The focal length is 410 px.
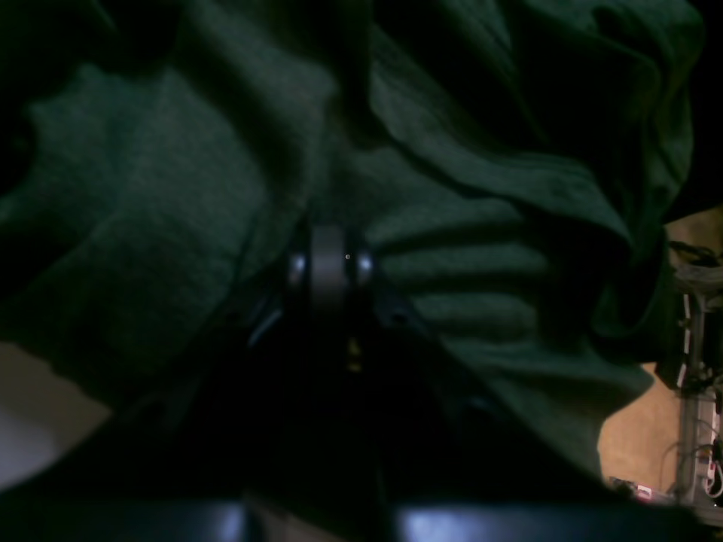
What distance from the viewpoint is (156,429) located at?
5.6cm

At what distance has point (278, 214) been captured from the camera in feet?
0.377

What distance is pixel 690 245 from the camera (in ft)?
6.551

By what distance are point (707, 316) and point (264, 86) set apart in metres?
2.319

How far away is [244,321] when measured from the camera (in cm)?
7.9

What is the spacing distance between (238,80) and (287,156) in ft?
0.080

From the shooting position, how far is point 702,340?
181.7 cm

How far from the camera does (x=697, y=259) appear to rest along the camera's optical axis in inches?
76.53

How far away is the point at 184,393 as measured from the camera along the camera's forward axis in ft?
0.206

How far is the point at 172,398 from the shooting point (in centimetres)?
6.2

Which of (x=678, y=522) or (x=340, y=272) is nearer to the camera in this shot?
(x=678, y=522)

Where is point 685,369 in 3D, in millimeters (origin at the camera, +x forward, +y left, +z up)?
(1727, -1278, -390)

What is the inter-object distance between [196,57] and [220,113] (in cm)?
1.6

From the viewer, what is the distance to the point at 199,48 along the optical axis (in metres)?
0.108

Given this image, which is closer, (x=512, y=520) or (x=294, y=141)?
(x=512, y=520)

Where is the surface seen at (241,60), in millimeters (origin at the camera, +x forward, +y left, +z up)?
(111, 34, 58)

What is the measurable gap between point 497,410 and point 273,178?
8.4 centimetres

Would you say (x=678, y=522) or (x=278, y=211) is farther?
(x=278, y=211)

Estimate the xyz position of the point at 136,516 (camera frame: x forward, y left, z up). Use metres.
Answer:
(0.040, 0.023, -0.025)
